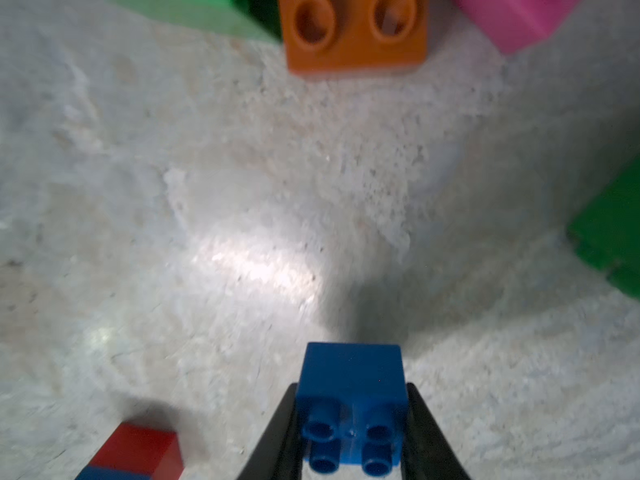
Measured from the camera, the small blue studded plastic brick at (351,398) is 0.079m away.
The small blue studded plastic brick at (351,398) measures 0.032m across.
